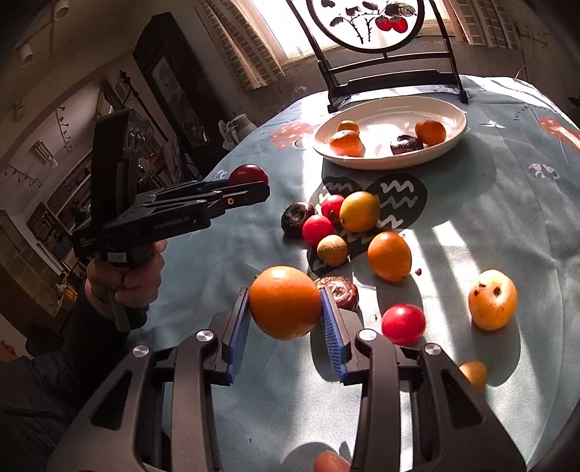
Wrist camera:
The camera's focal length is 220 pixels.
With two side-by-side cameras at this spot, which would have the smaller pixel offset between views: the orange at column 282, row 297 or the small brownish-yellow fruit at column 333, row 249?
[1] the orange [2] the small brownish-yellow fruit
2

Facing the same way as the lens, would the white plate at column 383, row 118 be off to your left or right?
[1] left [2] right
2

